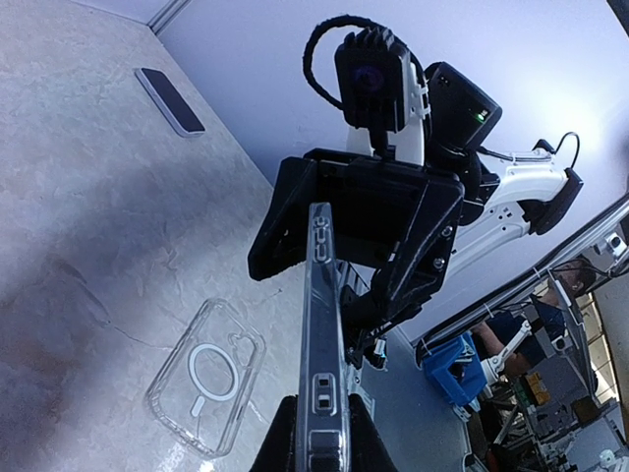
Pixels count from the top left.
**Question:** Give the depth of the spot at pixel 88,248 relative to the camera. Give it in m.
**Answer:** The range from the camera to the spot at pixel 88,248 is 0.244 metres.

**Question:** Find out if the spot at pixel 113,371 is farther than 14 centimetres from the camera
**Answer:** Yep

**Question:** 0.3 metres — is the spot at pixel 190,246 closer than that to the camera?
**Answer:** Nope

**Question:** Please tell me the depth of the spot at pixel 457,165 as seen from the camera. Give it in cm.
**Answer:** The camera sees the spot at pixel 457,165 at a depth of 26.5 centimetres.

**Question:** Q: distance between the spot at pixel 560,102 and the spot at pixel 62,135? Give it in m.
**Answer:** distance from the spot at pixel 560,102 to the spot at pixel 62,135 is roughly 0.874 metres

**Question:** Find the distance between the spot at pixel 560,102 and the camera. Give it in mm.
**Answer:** In this image, the depth of the spot at pixel 560,102 is roughly 590 millimetres.

